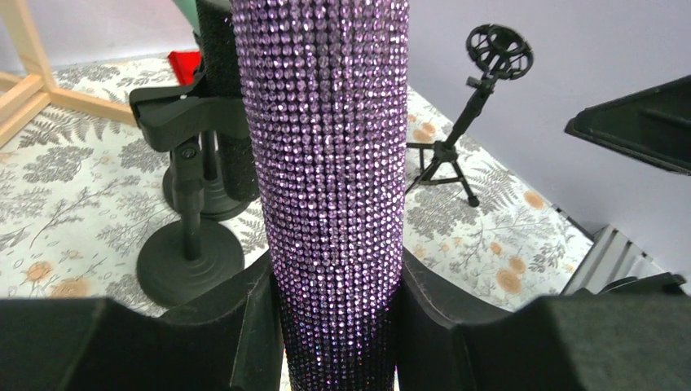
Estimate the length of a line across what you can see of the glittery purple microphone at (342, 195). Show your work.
Actual size ≈ 3.6 cm
Edges: (261, 195), (402, 195)
Apparent size = 402 - 261 = 141 px
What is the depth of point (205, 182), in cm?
44.0
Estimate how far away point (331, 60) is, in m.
0.07
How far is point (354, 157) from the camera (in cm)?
7.8
